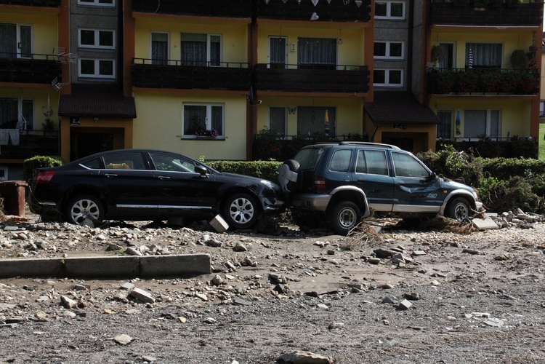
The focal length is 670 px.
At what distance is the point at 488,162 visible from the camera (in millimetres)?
21266

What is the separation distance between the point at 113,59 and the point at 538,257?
22.0 metres

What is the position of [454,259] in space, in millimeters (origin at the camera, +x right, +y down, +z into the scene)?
(3029, 1288, 11195)

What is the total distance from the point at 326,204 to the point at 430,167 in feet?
23.2

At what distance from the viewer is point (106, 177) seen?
12789mm

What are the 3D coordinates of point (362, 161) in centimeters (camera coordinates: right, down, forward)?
(186, -43, 1392)

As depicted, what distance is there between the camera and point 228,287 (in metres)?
8.56

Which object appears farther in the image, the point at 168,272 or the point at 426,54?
the point at 426,54

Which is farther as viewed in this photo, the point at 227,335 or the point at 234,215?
the point at 234,215

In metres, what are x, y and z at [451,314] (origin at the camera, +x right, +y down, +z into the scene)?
(2.00, 1.48, 7.52)

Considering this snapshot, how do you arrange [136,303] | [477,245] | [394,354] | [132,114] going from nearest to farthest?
[394,354] < [136,303] < [477,245] < [132,114]

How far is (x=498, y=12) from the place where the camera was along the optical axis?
30172mm

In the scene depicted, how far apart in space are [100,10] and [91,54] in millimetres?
1897

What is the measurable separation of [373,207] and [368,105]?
16.3 meters

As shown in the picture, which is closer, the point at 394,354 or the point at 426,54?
the point at 394,354

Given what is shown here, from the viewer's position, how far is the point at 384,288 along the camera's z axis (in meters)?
8.95

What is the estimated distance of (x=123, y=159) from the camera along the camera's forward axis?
43.2 feet

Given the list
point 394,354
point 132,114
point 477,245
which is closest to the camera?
point 394,354

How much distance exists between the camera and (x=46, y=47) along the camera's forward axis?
1090 inches

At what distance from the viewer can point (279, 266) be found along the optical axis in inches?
390

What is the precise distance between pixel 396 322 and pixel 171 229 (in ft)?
19.0

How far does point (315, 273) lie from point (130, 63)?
1994 centimetres

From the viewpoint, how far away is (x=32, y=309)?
289 inches
